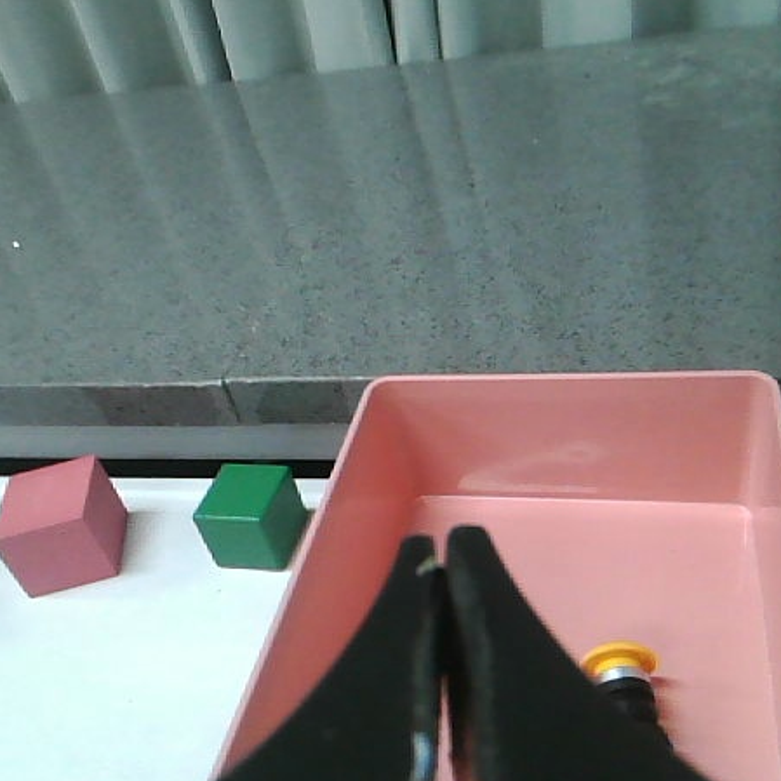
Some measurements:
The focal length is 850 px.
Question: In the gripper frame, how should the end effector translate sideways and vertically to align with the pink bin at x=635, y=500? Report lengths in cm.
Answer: The sideways and vertical offset from the gripper's axis to the pink bin at x=635, y=500 is 12.0 centimetres to the right and 19.5 centimetres down.

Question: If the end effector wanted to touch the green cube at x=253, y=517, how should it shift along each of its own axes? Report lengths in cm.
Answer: The fingertips will meet the green cube at x=253, y=517 after a gripper-frame move of 11.6 centimetres to the left, 19.9 centimetres down and 35.8 centimetres forward.

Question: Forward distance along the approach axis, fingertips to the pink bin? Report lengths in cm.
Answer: I'd say 36.8 centimetres.

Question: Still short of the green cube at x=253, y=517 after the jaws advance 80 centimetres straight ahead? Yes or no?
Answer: no

